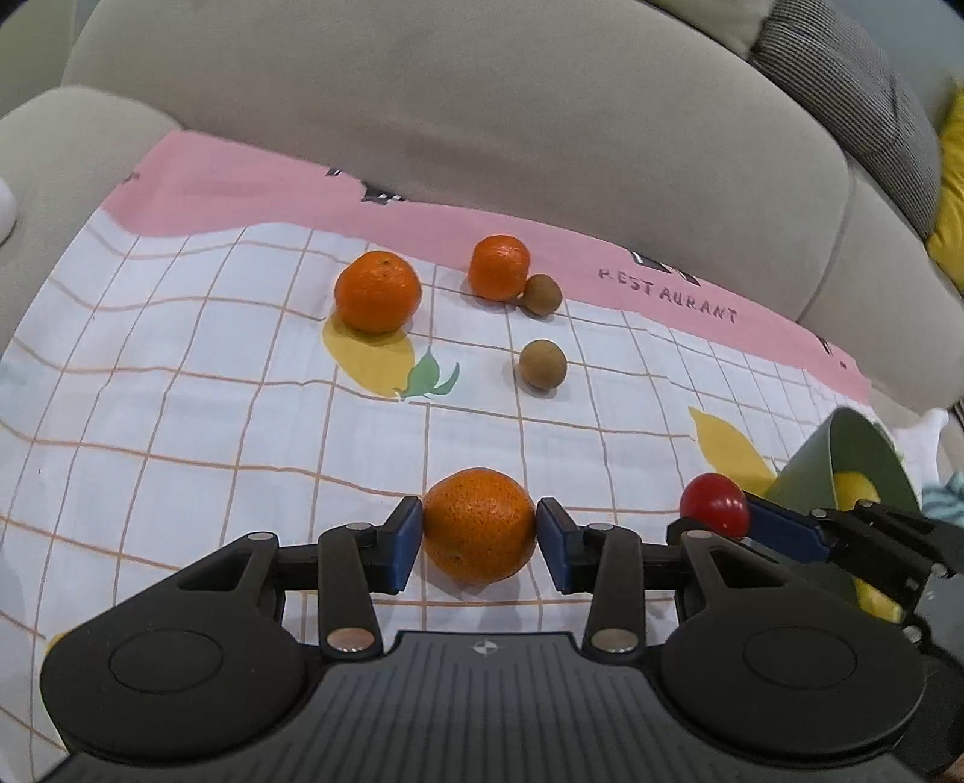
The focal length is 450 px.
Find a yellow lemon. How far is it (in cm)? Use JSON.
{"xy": [379, 362], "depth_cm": 23.0}
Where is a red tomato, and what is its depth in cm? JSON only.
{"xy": [714, 501], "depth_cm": 15.7}
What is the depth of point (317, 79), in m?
0.303
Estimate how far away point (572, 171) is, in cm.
37.7
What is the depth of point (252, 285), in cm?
23.1
